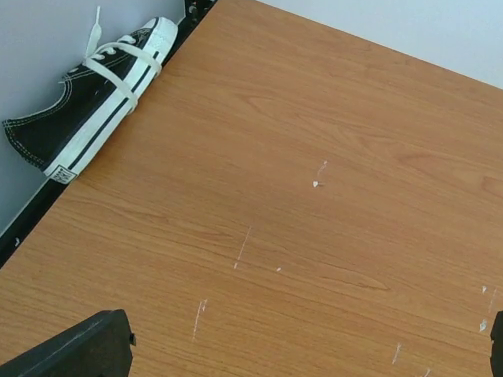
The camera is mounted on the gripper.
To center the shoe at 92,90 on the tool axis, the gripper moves 22.0 centimetres to the left and 0.1 centimetres up.
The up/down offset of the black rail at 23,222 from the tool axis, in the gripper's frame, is 11.0 centimetres down.
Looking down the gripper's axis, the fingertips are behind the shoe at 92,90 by 32.4 centimetres.
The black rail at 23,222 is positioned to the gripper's left.
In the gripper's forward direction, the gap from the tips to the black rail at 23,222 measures 25.1 centimetres.
